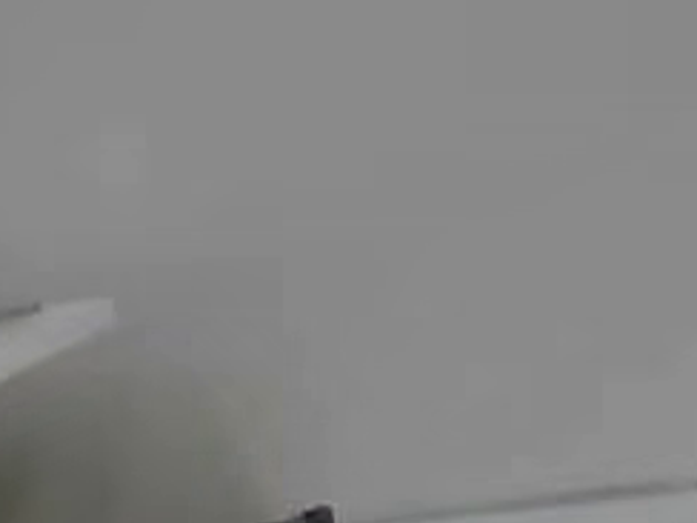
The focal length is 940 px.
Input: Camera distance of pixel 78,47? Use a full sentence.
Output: From the lens, pixel 78,47 is about 0.705 m away.
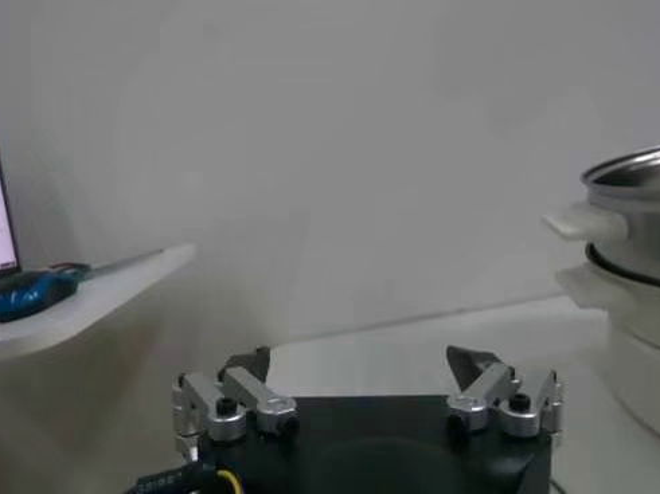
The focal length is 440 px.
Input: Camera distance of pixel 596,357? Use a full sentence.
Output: From the lens, pixel 596,357 is about 0.500 m away.
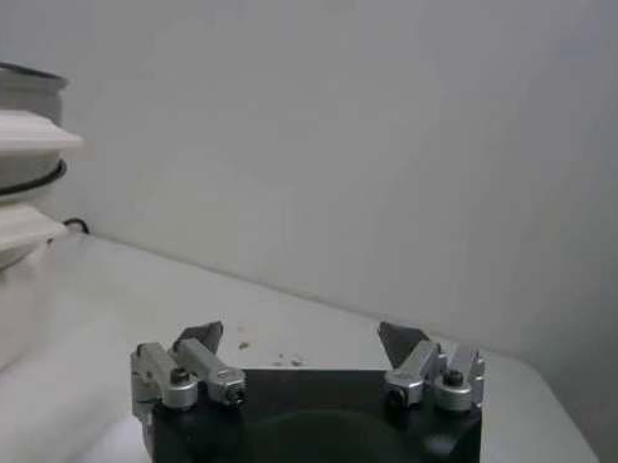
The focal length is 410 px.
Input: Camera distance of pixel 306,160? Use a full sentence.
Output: From the lens, pixel 306,160 is about 0.518 m away.
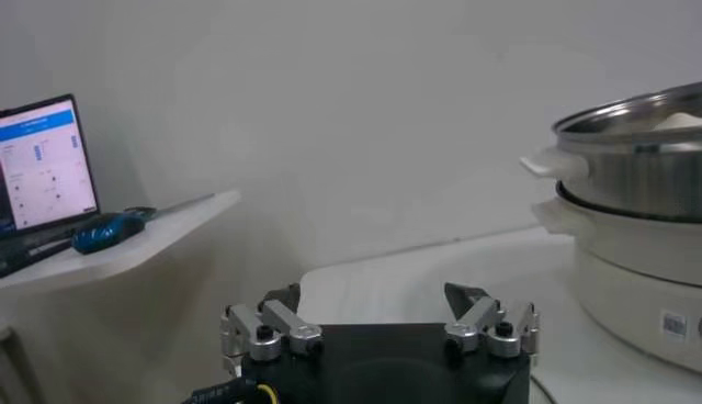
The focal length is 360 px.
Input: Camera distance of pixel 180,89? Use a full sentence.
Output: From the lens, pixel 180,89 is about 0.701 m away.
